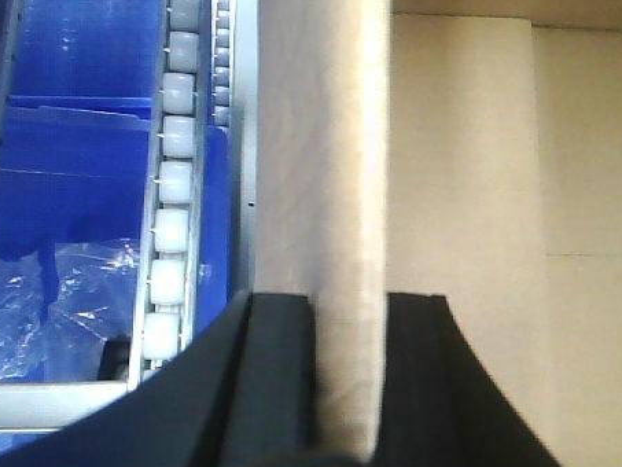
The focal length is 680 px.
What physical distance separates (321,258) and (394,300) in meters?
0.01

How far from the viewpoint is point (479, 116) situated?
342 millimetres

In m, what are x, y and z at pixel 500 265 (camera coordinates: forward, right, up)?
(0.335, 0.092, -0.016)

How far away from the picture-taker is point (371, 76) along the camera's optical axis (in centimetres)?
9.6

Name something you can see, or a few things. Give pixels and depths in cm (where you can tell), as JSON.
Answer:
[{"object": "blue bin", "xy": [54, 162]}, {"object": "box", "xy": [321, 95], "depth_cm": 10.6}, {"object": "crumpled clear plastic bag", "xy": [81, 287]}]

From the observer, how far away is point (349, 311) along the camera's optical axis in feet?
0.32

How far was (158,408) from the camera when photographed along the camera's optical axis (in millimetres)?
81

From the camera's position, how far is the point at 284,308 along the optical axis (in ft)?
0.35

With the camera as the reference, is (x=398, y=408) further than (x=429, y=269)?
No

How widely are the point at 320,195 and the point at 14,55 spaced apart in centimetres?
49.7

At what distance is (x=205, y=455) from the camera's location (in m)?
0.07

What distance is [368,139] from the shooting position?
3.80 inches

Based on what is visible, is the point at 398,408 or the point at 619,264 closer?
the point at 398,408

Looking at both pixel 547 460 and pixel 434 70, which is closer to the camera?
pixel 547 460

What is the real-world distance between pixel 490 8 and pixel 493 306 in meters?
0.15

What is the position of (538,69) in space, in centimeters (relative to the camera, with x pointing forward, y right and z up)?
(36.1, 12.2, 8.8)

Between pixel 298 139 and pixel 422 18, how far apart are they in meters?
0.25

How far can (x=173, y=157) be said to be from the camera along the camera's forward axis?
1.645 ft
